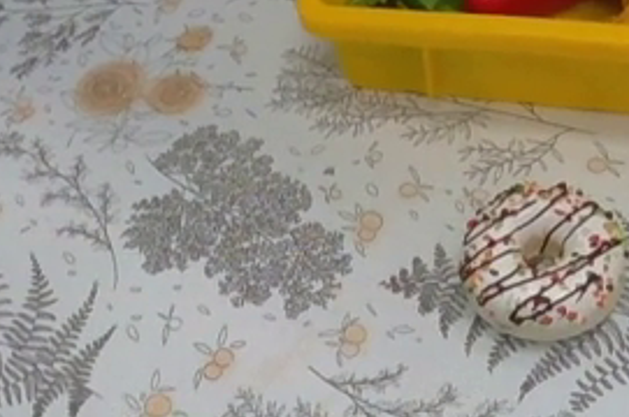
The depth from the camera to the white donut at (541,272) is 37 cm.
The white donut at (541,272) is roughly 6 cm across.
